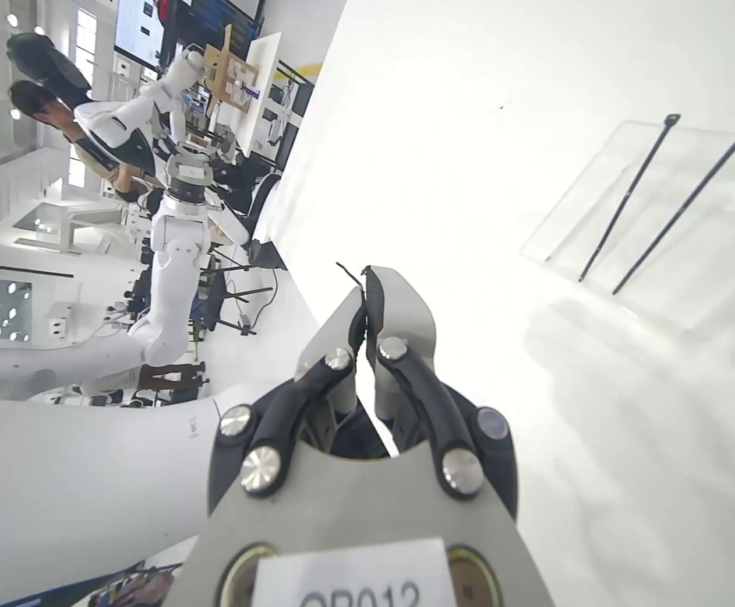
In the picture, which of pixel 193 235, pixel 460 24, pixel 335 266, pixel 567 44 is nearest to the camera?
pixel 567 44

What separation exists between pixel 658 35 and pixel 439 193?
0.622 feet

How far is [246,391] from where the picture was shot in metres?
0.527

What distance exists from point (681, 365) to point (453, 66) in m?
0.359

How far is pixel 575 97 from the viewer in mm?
185

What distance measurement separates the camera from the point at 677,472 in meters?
0.136

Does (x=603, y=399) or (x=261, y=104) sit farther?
(x=261, y=104)

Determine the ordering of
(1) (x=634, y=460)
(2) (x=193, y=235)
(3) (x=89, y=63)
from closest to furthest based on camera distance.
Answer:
(1) (x=634, y=460), (2) (x=193, y=235), (3) (x=89, y=63)

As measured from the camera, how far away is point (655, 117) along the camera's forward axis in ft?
0.490

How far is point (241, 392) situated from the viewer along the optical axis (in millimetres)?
525

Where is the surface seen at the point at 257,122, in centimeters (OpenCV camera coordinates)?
(-65.0, -108.3, 151.4)

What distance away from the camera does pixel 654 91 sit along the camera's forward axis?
15.0 cm

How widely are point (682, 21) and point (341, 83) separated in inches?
20.77

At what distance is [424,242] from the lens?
0.303m

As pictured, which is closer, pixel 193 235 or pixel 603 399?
pixel 603 399

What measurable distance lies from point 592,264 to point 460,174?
16.0cm

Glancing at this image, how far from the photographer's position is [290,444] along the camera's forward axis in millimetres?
67

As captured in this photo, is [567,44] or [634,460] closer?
[634,460]

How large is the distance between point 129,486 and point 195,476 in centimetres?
7.6

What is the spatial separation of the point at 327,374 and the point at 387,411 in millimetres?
29

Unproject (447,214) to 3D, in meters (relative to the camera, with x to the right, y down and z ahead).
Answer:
(0.091, -0.101, 0.279)

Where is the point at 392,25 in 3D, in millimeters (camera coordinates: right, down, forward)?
(41, -449, 384)

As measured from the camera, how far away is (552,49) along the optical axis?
0.200 metres
